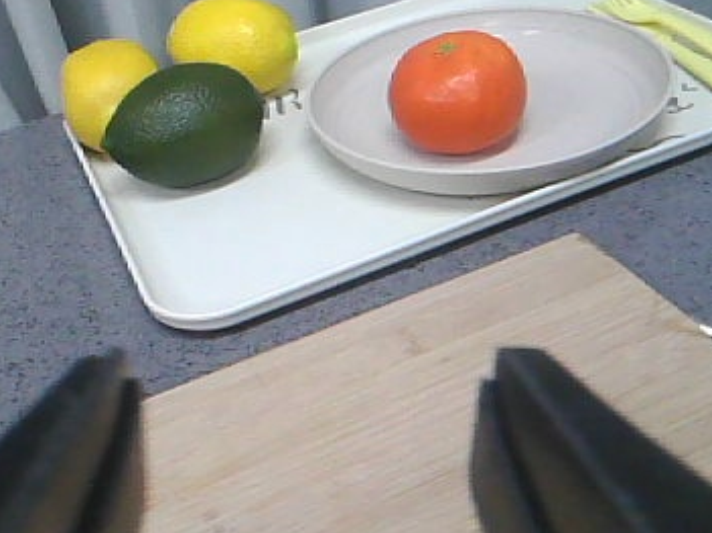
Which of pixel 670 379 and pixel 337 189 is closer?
pixel 670 379

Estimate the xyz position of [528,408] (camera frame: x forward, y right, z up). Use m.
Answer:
(0.104, 0.017, -0.014)

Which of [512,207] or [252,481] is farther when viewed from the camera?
[512,207]

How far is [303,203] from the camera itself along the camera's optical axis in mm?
514

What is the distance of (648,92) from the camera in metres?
0.54

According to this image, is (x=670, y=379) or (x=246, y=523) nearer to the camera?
(x=246, y=523)

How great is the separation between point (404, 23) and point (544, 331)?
13.76 inches

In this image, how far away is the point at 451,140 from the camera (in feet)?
1.65

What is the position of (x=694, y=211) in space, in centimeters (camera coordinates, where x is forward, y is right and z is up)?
(47.1, 15.7, 2.6)

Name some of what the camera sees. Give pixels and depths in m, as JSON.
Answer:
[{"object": "wooden cutting board", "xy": [426, 493], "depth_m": 0.344}, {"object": "dark green avocado", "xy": [185, 124], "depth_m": 0.501}, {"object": "plate", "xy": [589, 106], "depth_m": 0.558}, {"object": "white tray", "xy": [266, 217], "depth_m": 0.508}, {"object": "orange", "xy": [457, 92], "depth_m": 0.491}]

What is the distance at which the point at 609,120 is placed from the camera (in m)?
0.54

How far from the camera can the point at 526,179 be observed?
1.559ft

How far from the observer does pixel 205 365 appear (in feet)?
1.40

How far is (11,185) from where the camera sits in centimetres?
57.3

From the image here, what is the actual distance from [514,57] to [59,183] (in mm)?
266

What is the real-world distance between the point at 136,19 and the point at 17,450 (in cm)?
60.5

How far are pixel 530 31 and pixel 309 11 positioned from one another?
0.556 ft

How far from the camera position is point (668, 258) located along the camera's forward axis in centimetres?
44.5
